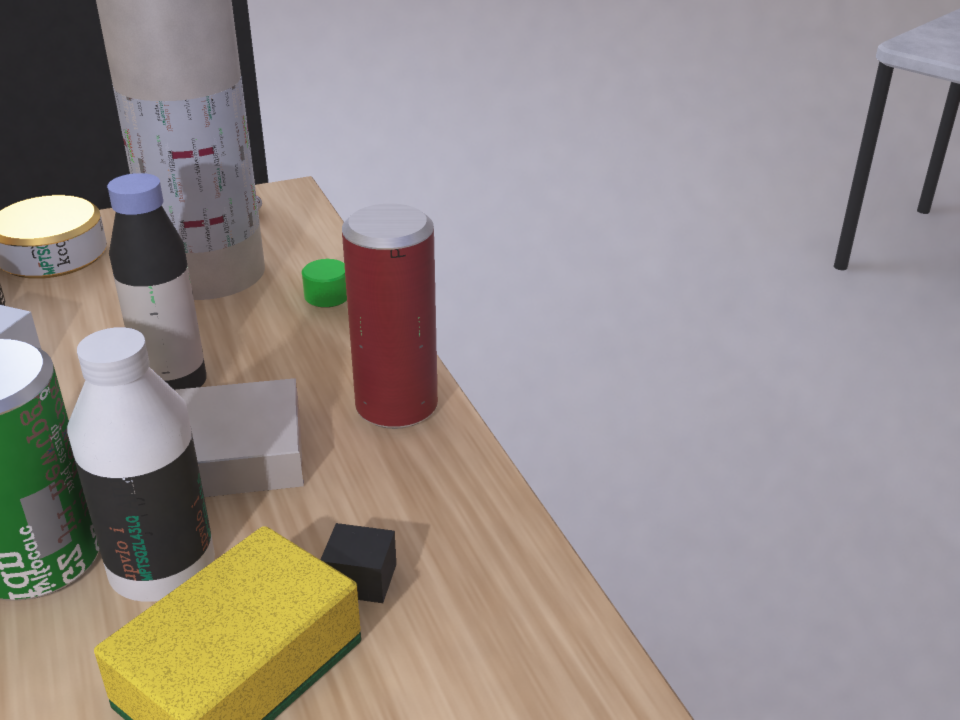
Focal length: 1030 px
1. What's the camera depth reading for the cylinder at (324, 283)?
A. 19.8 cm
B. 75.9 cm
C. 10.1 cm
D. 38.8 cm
B
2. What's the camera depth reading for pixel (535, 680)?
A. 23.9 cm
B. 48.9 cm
B
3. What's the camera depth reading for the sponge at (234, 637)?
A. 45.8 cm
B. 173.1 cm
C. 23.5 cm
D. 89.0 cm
A
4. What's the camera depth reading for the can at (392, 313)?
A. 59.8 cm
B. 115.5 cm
A
